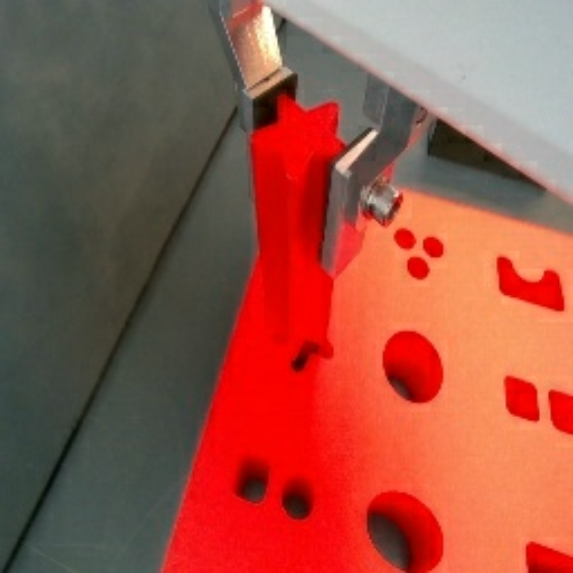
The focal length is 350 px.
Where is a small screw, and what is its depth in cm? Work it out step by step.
Pixel: (381, 202)
Edge pixels: (364, 190), (396, 210)
Span in pixels = sqrt((396 - 364)**2 + (210 - 190)**2) = 38 px
Real span ~ 1.1 cm
Depth = focal length * real span / span in pixels = 350 * 1.1 / 38 = 10.1 cm
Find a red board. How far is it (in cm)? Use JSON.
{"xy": [294, 471], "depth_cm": 18.1}
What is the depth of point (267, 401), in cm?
19.7
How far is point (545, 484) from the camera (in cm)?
18.0
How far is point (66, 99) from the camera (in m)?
0.255
